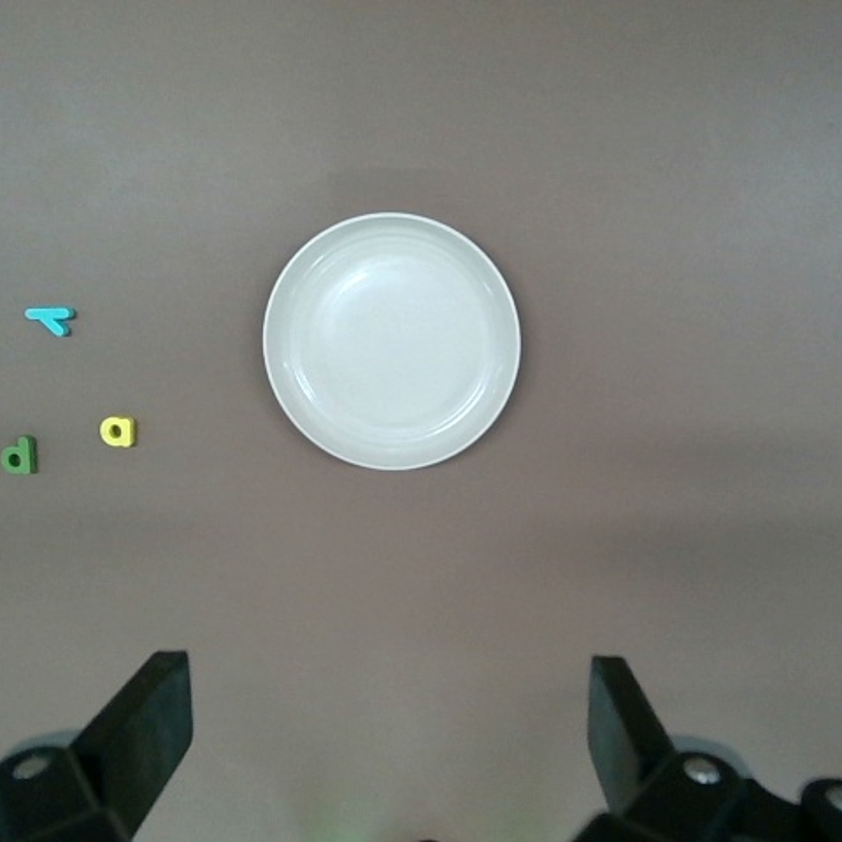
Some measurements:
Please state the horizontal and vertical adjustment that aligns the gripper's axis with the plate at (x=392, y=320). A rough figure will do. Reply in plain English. Move 0.02 meters left and 0.10 meters up.
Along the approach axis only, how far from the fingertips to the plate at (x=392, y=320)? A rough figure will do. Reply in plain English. 0.39 meters more.
